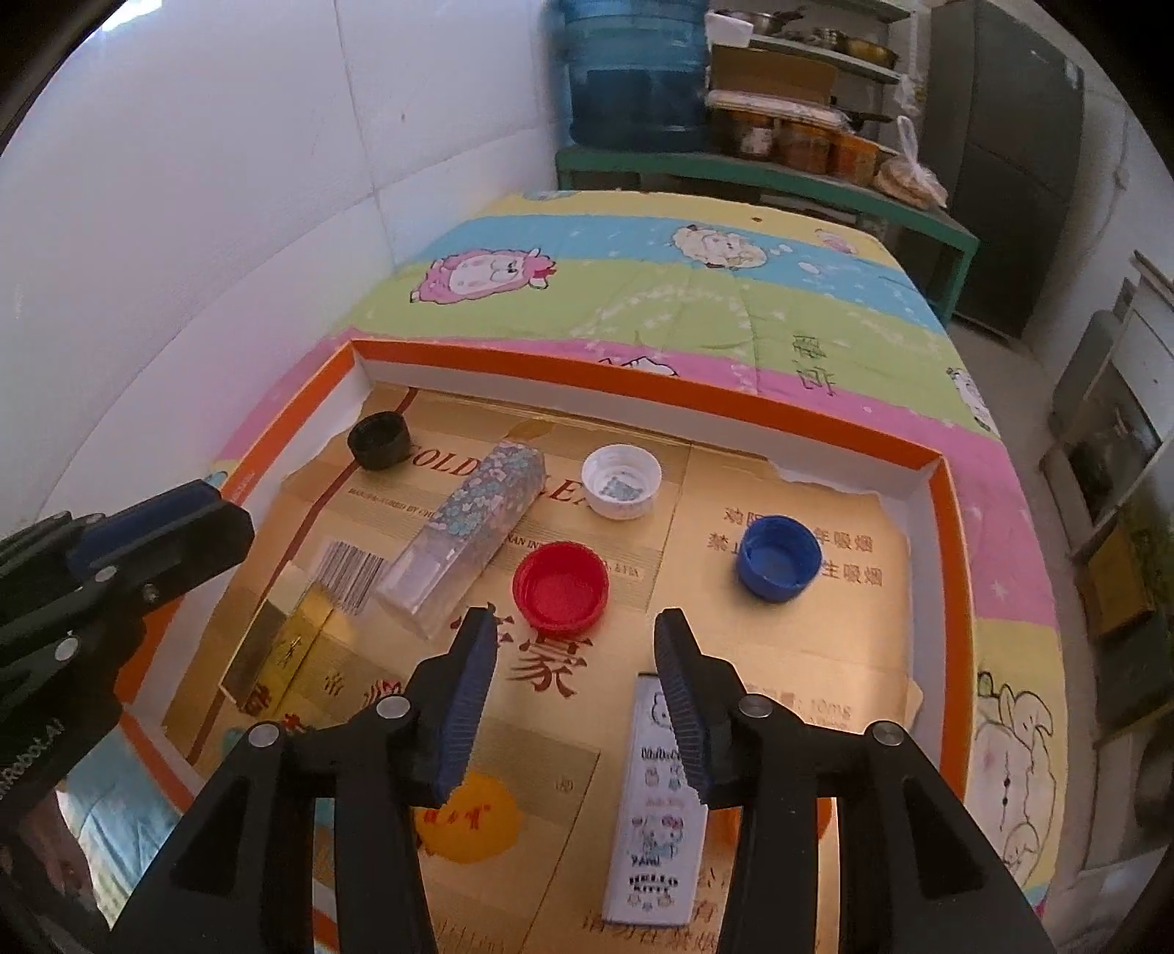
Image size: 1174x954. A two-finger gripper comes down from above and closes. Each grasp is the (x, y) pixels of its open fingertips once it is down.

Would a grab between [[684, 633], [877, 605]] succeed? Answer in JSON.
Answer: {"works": false, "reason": "slips"}

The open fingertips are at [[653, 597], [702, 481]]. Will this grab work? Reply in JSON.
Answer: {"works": false, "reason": "misses"}

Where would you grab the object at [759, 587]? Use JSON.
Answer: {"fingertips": [[714, 531], [832, 602]]}

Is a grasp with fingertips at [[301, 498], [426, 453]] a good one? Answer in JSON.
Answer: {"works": false, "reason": "slips"}

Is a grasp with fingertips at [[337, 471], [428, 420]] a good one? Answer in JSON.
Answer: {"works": true}

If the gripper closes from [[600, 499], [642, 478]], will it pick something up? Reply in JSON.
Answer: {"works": false, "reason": "too_narrow"}

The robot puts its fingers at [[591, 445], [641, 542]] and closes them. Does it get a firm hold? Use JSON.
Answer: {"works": true}

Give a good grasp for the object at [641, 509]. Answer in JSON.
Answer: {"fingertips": [[573, 513], [666, 465]]}

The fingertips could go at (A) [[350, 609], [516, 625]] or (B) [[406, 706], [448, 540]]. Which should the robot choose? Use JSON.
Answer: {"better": "A", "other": "finger_hits_object"}

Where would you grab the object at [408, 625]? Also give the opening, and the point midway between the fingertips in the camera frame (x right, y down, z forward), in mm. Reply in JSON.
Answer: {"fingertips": [[445, 475], [575, 532]], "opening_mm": 63, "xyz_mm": [-29, 0, 175]}

